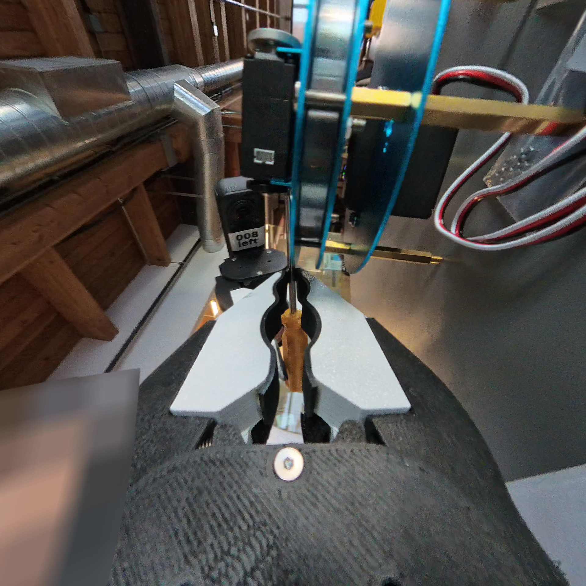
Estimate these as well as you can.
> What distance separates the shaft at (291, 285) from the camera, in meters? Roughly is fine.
The shaft at (291, 285) sits about 0.14 m away.
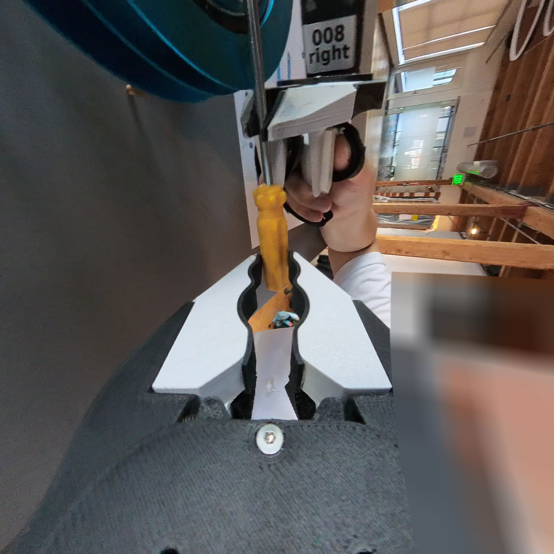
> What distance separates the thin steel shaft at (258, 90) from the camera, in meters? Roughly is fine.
The thin steel shaft at (258, 90) sits about 0.09 m away.
